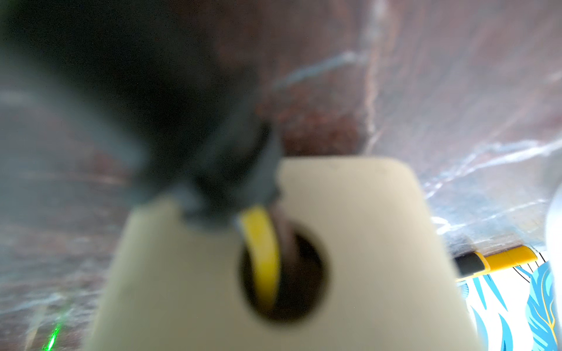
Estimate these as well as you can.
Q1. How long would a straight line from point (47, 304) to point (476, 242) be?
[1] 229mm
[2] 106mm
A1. [1] 229mm

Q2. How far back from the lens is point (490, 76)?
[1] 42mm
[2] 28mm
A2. [2] 28mm

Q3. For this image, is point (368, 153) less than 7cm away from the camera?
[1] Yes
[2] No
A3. [1] Yes

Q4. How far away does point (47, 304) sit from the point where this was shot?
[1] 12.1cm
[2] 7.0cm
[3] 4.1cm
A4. [2] 7.0cm

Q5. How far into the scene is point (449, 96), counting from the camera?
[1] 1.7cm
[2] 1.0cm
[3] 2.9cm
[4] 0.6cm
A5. [3] 2.9cm

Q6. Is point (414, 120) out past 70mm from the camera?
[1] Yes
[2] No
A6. [2] No

